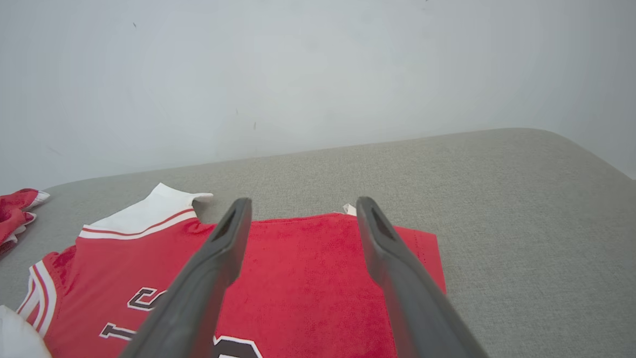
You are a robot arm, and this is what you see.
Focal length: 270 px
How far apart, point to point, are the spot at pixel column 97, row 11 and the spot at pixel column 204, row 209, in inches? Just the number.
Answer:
19.0
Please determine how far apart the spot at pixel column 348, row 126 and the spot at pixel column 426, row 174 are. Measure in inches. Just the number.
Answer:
11.6
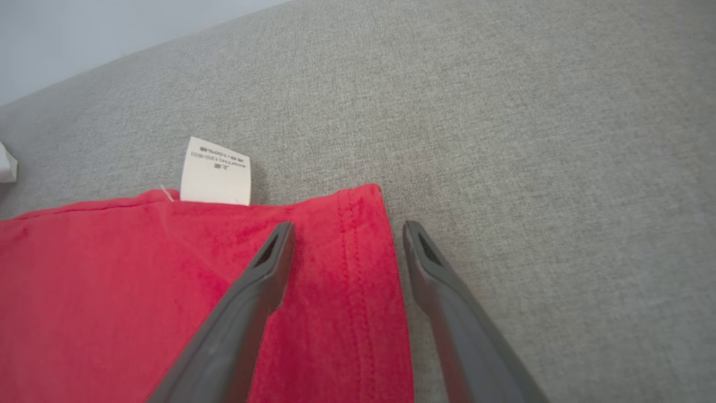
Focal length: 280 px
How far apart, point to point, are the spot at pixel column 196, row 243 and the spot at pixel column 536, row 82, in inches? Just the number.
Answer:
6.9
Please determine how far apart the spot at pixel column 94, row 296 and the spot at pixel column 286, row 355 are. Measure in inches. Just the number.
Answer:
3.9
